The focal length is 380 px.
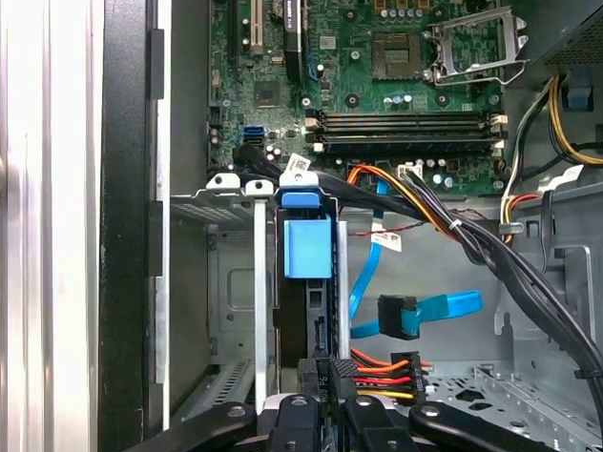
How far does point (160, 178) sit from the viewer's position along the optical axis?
0.16 metres

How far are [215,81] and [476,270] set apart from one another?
10.75 inches

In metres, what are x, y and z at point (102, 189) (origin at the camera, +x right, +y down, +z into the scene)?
(-0.082, -0.015, 0.155)

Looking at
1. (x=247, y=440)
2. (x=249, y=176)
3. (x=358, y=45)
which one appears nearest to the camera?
(x=247, y=440)

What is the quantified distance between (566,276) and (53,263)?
0.44 metres

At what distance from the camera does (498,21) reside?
1.004 ft

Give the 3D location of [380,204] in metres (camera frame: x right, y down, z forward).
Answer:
(0.053, -0.014, 0.254)

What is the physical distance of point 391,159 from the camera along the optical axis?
0.999 feet

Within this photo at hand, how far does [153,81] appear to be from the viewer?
16.2cm

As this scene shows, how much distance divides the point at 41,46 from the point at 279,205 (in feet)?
1.07

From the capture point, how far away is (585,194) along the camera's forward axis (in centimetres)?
21.6

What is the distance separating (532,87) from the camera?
0.32 metres

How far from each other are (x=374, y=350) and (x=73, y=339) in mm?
260

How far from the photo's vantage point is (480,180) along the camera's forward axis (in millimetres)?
311

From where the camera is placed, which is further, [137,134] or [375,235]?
[375,235]

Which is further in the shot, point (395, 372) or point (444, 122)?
point (444, 122)

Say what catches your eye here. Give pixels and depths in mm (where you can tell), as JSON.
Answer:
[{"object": "disk", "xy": [304, 275], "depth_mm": 166}, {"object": "power cable plug", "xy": [405, 368]}, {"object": "motherboard", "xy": [379, 65], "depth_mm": 318}]

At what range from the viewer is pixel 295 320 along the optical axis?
0.17 m
